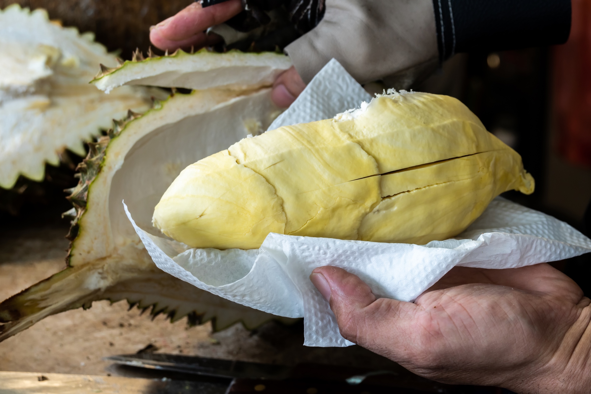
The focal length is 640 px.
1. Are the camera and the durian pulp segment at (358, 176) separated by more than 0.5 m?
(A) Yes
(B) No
B
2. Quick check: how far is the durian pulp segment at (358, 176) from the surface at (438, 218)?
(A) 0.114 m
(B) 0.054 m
B
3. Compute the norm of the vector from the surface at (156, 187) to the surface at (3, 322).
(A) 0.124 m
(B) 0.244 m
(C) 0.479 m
A
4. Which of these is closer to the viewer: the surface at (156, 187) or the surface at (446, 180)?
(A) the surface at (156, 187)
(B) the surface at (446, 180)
B
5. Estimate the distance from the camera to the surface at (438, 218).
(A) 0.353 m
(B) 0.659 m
A
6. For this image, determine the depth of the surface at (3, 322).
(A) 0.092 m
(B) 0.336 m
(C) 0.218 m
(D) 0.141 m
B
